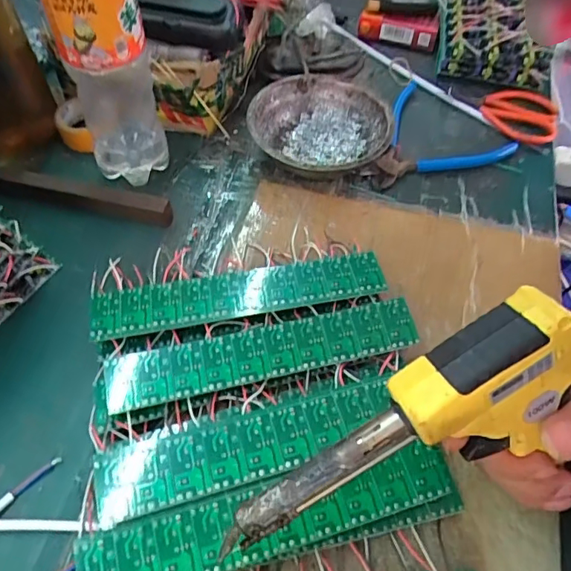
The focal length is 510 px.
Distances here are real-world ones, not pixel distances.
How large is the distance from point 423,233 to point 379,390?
0.565 feet

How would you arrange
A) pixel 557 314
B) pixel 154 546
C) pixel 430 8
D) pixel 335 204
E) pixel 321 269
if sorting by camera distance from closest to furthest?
pixel 557 314 < pixel 154 546 < pixel 321 269 < pixel 335 204 < pixel 430 8

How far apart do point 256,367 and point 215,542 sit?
103 mm

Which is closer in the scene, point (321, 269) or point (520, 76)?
point (321, 269)

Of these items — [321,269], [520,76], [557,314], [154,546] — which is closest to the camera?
[557,314]

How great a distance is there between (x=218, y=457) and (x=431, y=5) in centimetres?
55.4

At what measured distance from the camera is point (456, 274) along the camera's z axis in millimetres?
413

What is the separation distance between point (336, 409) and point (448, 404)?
110 mm

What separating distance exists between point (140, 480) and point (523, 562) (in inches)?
8.80

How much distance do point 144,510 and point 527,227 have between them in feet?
1.223

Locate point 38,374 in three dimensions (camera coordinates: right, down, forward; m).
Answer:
(-0.174, 0.062, 0.359)

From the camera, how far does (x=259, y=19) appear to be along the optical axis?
49.7 centimetres

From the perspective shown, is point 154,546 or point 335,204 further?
point 335,204

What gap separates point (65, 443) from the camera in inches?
12.94

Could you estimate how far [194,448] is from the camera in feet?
0.962

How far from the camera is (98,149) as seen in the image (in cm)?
44.0

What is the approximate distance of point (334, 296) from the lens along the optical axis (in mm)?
357

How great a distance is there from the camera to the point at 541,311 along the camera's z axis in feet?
0.698

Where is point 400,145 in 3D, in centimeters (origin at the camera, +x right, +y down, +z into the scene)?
(11.1, -13.5, 49.3)

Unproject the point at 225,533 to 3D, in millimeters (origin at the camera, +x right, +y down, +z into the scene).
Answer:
(-32, 133, 274)

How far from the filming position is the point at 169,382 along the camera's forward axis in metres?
0.322

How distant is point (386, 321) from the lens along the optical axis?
34.9cm

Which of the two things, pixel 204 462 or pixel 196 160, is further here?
pixel 196 160
